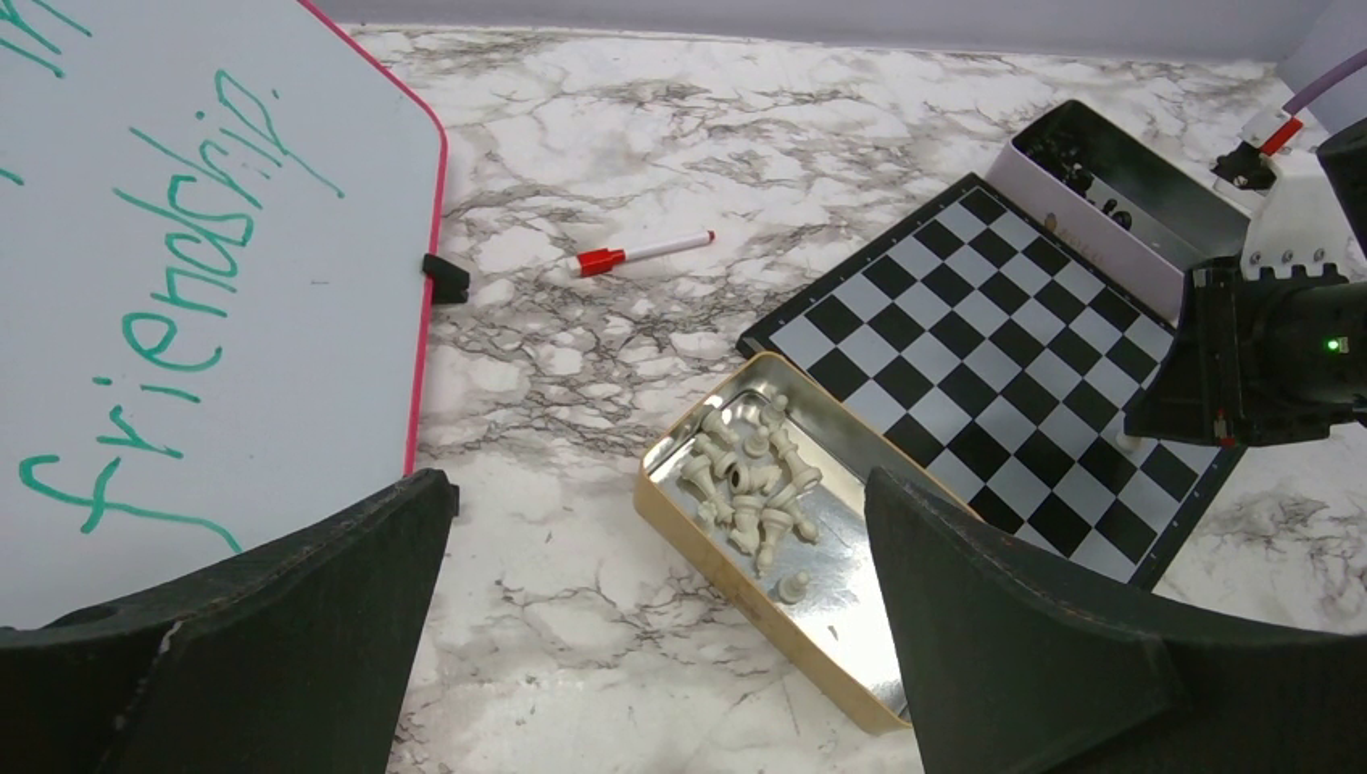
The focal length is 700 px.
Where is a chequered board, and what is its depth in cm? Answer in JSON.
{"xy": [966, 334], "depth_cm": 48.8}
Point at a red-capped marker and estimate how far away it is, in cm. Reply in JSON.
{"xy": [595, 262], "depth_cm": 47.8}
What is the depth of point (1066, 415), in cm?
46.6
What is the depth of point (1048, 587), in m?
0.08
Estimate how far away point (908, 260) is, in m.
0.52
